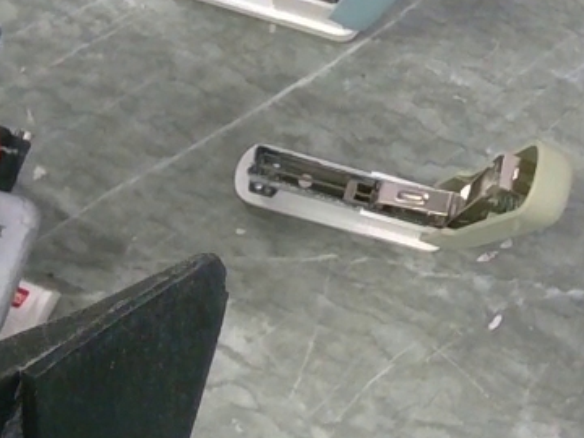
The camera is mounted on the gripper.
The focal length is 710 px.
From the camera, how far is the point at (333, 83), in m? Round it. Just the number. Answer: 0.36
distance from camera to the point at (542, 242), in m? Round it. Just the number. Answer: 0.34
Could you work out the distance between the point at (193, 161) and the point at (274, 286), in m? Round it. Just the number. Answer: 0.07
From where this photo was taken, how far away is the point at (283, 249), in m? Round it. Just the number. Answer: 0.35
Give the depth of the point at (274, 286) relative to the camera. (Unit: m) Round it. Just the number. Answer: 0.34
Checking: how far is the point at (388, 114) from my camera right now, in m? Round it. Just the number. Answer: 0.36
